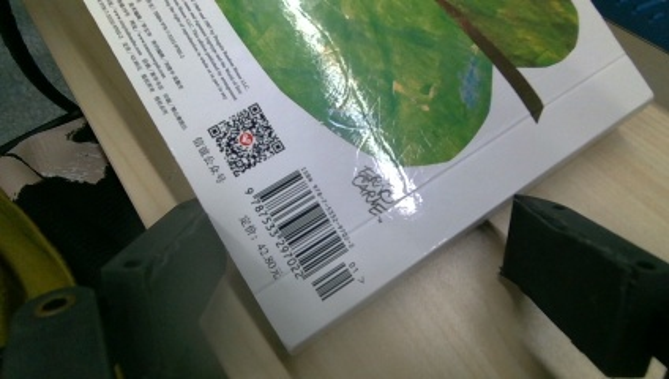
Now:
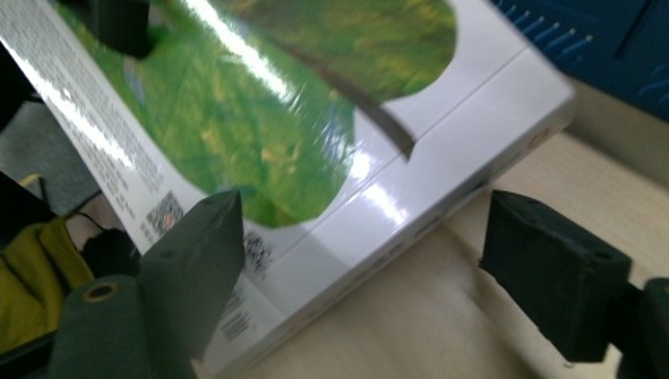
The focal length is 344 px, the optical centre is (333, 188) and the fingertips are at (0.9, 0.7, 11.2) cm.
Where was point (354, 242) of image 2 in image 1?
[481, 194]
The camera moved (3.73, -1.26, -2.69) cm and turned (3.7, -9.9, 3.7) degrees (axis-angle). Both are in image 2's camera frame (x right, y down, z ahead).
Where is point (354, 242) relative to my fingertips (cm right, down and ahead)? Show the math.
In image 1: (481, 194)
Lens distortion: small
Corrected for the turn = (481, 194) rotated by (-3.7, 9.9, -3.7) degrees = (559, 205)
Shift in x = 559 − 354 = 205 px
Pixels from centre = 559 − 333 = 226 px
Depth = (focal length × move right − pixels from centre × move ahead) / shift = (344 × 3.73 − 226 × (-2.69)) / 205 = (1283.12 − (-607.94)) / 205 = 1891.06 / 205 = 9.2 cm
Right of the camera = (x − centre x) × depth / focal length = (354 − 333) × 9.2 / 344 = 0.6 cm
Down from the camera = (y − centre y) × depth / focal length = (242 − 188) × 9.2 / 344 = 1.4 cm
Offset = (right, down, depth) − fingertips = (0.6, 1.4, 9.2) − (0.9, 0.7, 11.2) = (-0.3, 0.7, -2.0) cm
Would the fingertips close on that exact spot? yes
